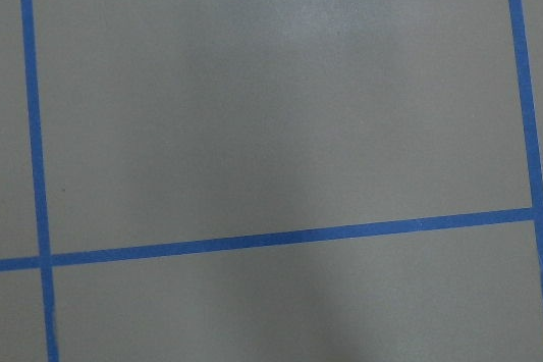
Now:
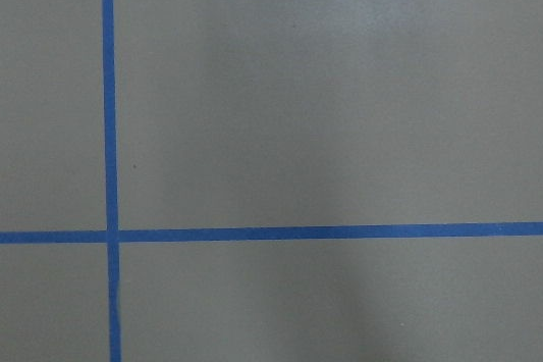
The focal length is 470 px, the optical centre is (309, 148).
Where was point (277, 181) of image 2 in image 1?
[205, 193]
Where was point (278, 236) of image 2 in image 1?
[210, 247]
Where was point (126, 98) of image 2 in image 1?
[51, 122]
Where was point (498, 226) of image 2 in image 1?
[420, 222]
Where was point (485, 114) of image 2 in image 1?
[400, 115]
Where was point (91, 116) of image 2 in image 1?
[16, 143]
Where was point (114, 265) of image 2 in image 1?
[49, 289]
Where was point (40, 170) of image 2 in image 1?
out of view
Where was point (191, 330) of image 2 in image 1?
[129, 348]
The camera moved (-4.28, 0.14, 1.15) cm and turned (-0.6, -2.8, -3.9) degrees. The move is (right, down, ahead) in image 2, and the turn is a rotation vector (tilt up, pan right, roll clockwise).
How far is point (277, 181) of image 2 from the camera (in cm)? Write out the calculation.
In image 1: (205, 193)
Lens distortion: small
With the camera's turn undone = (205, 193) rotated by (0.6, 2.8, 3.9) degrees = (226, 181)
Disparity in x = 226 - 277 = -51 px
Pixels from centre = 226 - 309 = -83 px
Depth = (focal length * move right - pixels from centre * move ahead) / disparity = (470 * (-4.28) - (-83) * 1.15) / (-51) = (-2011.6 - (-95.45)) / (-51) = -1916.15 / (-51) = 37.6 cm
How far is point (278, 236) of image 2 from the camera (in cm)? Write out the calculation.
In image 1: (210, 247)
Lens distortion: small
With the camera's turn undone = (210, 247) rotated by (0.6, 2.8, 3.9) degrees = (228, 235)
Disparity in x = 228 - 278 = -50 px
Pixels from centre = 228 - 309 = -81 px
Depth = (focal length * move right - pixels from centre * move ahead) / disparity = (470 * (-4.28) - (-81) * 1.15) / (-50) = (-2011.6 - (-93.15)) / (-50) = -1918.45 / (-50) = 38.4 cm
